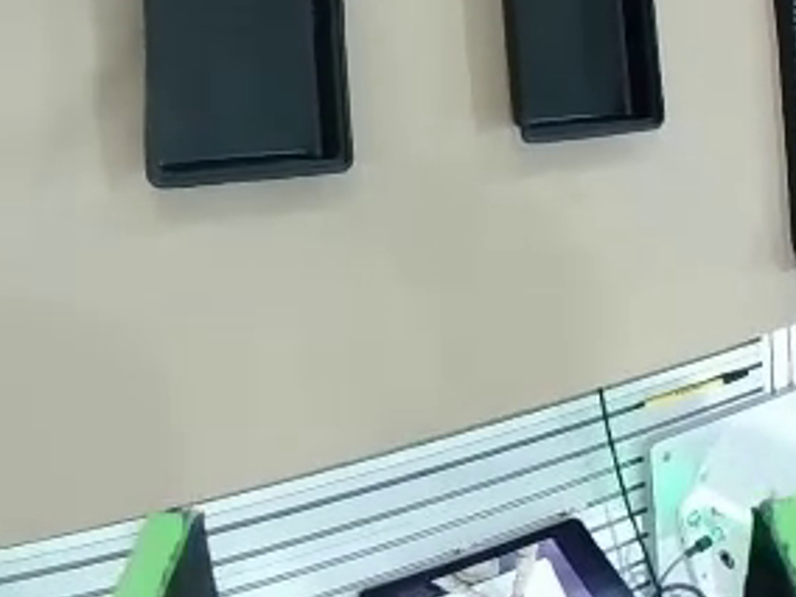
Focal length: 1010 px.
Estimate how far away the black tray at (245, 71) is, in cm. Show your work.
Actual span ≈ 13.0 cm
Opposite edges: (147, 37), (343, 28)
Span in the image = √((343 - 147)² + (37 - 28)²) = 196 px
Depth = focal length × actual span / span in the image = 1010 × 13.0 / 196 = 67.0 cm
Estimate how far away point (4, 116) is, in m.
0.577
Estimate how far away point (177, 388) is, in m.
0.647
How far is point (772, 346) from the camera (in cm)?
111.9
